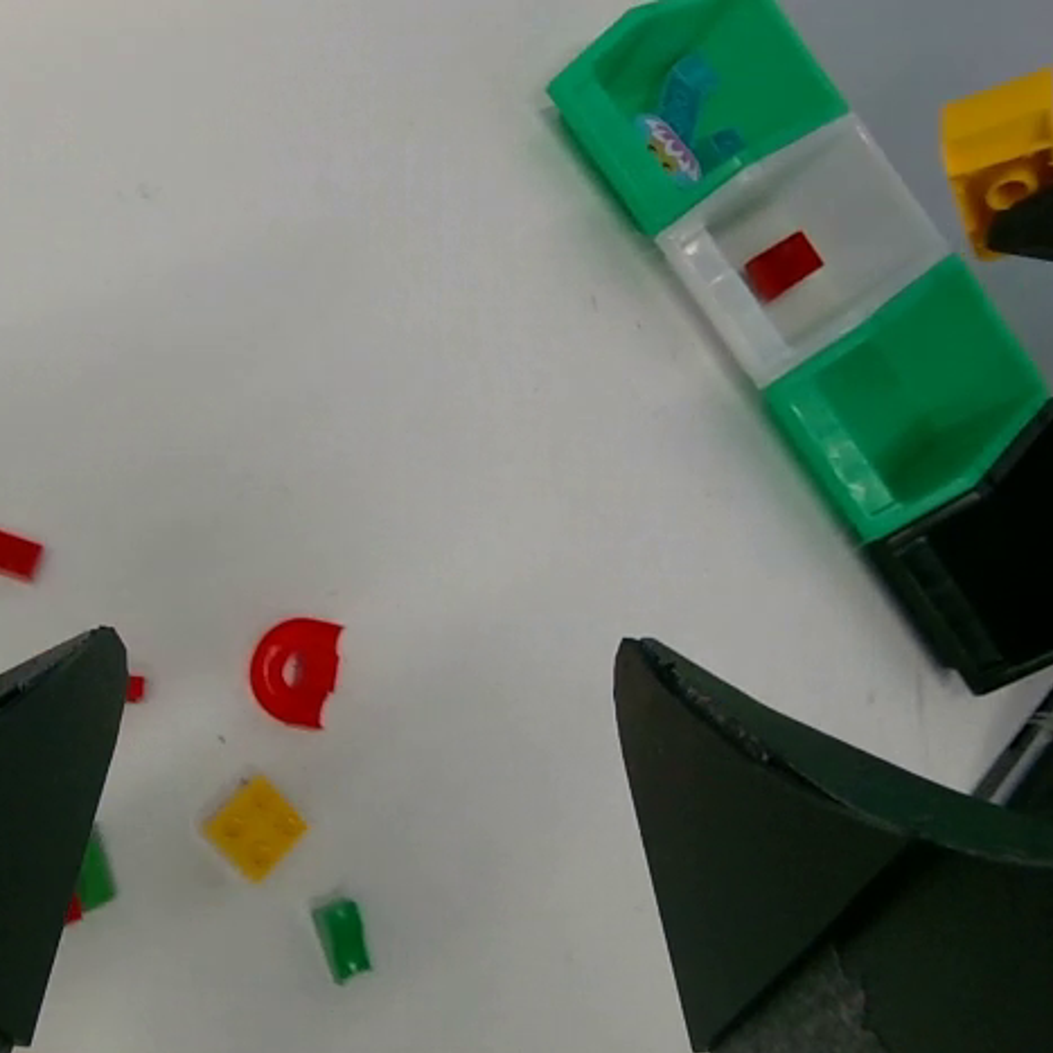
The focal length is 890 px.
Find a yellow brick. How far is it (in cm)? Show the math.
Position in the image: (258, 824)
Edges: (227, 858), (286, 799)
Apparent span = √((286 - 227)² + (858 - 799)²) = 83 px
True span ≈ 3.3 cm
Depth = focal length × true span / apparent span = 890 × 3.3 / 83 = 35.4 cm
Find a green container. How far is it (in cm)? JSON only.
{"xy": [905, 411], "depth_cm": 65.4}
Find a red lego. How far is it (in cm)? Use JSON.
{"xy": [790, 260], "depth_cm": 61.8}
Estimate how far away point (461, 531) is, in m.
0.47
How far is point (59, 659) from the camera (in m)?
0.13
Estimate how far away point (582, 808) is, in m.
0.45
